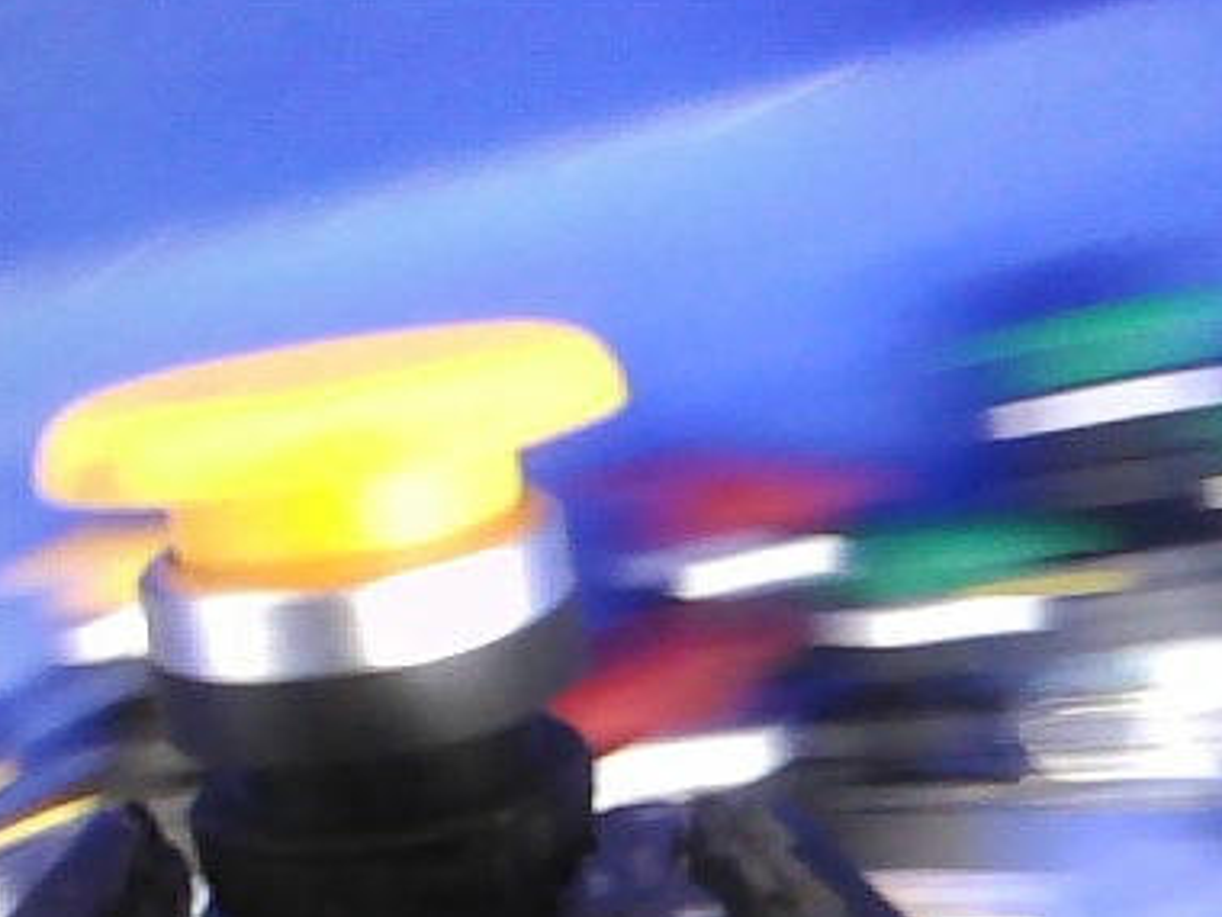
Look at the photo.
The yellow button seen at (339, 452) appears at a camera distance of 4.0 in.
